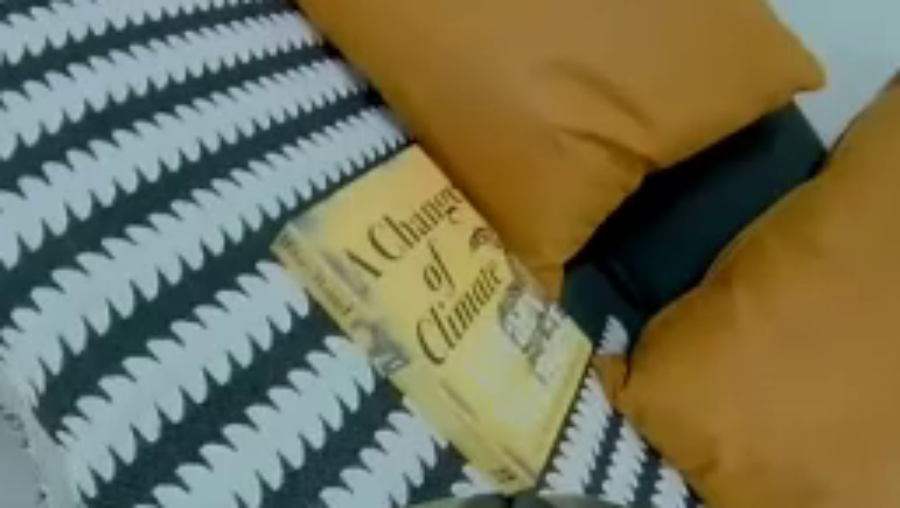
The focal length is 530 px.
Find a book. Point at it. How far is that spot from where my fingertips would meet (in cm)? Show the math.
Where the fingertips would meet: pixel (533, 484), depth ≈ 11.0 cm
Book: pixel (442, 306), depth ≈ 36.0 cm
Forward = object depth − fingertip depth = 36.0 − 11.0 = 25.0 cm
Right of the fingertips ≈ -4.5 cm
Down from the fingertips ≈ -0.8 cm
Straight-line distance = √(forward² + right² + down²) = √(25.0² + (-4.5)² + (-0.8)²) = 25.4 cm
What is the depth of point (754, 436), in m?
0.442
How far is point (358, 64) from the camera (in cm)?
43.9
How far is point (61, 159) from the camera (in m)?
0.263
